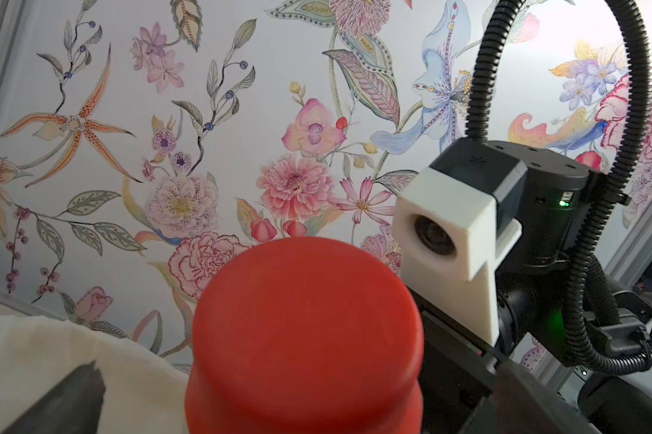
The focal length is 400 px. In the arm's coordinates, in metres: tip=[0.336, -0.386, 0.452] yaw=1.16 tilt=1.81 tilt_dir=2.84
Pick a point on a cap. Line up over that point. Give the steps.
Cap: at (307, 326)
Spot straight below the gripper: (300, 387)
Error right in the image ~ -0.003 m
Error up in the image ~ 0.009 m
Image right, in the arm's axes = (cos(yaw), sin(yaw)) = (cos(1.16), sin(1.16)) = (0.399, 0.917)
Image up, in the arm's axes = (-sin(yaw), cos(yaw)) = (-0.917, 0.399)
Move = error right * image right + error up * image up = -0.003 * (0.399, 0.917) + 0.009 * (-0.917, 0.399) = (-0.009, 0.001) m
New position = tip + move = (0.336, -0.386) + (-0.009, 0.001) = (0.327, -0.385) m
Length of the move = sqrt((-0.009)**2 + 0.001**2) = 0.009 m
Already lined up (within 0.02 m)? 0.009 < 0.02, so yes
